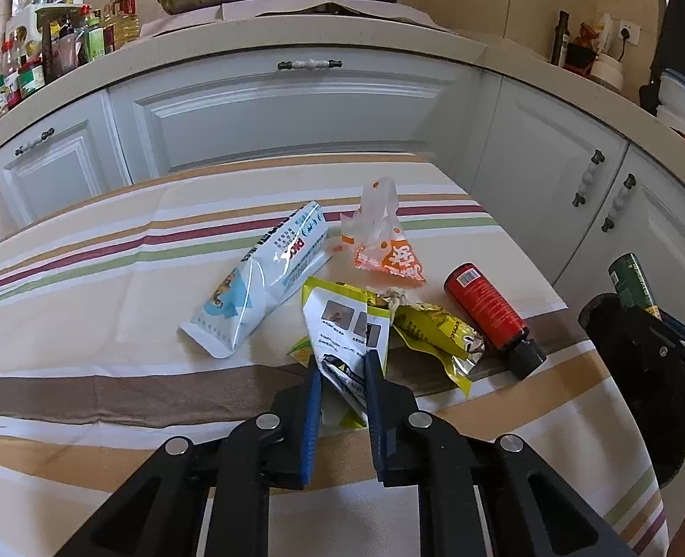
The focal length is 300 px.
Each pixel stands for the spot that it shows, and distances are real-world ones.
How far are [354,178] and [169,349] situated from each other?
21.6 cm

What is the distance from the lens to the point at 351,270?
0.607 ft

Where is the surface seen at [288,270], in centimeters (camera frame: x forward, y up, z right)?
(15.5, 0.4, -2.8)

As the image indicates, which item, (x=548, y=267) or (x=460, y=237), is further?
(x=548, y=267)

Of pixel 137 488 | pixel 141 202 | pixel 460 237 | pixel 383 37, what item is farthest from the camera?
pixel 383 37

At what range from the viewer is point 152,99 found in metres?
0.399

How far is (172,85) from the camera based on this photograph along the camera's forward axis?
1.300ft

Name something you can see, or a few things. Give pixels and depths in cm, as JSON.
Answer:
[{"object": "white packet", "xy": [346, 325], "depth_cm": 11.8}, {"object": "yellow wrapper", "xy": [437, 330], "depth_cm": 13.3}, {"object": "striped table", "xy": [95, 303], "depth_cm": 15.2}, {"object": "blue-white pouch", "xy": [261, 289], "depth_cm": 14.2}, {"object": "red bottle", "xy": [488, 311], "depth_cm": 14.3}]

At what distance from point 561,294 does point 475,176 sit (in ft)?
1.213

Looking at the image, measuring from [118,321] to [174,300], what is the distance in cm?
4.1

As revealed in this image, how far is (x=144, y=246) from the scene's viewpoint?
0.634 ft

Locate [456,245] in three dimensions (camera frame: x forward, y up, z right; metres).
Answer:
(0.209, 0.025, 0.084)

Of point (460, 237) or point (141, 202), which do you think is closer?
point (460, 237)

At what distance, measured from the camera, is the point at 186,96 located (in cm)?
42.5

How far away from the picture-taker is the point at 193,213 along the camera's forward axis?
0.224 m

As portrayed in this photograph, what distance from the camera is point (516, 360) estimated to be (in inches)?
4.99

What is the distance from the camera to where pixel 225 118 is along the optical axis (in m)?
0.487

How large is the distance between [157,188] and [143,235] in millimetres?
85
